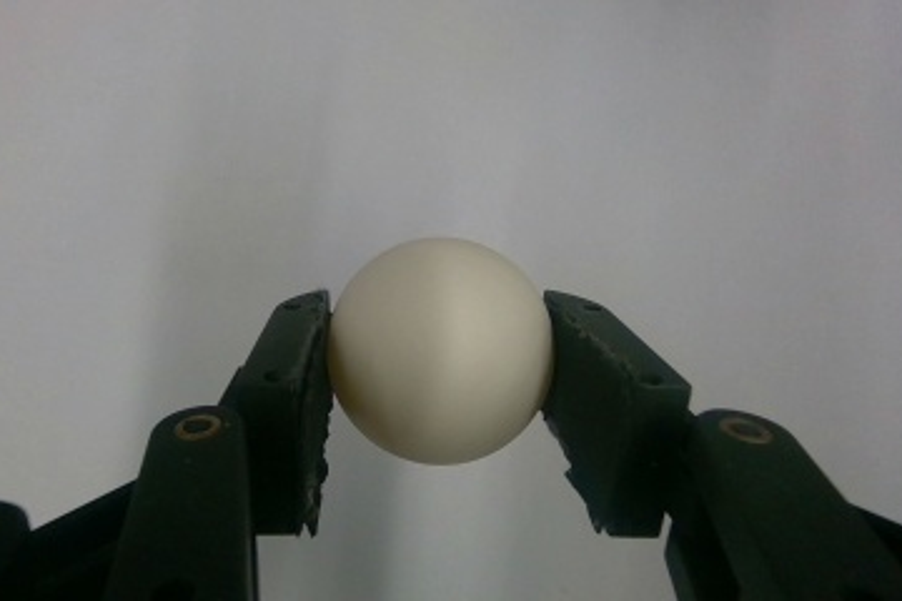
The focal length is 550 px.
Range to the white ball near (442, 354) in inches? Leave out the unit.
3.0
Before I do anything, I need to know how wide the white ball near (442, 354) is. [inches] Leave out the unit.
1.3
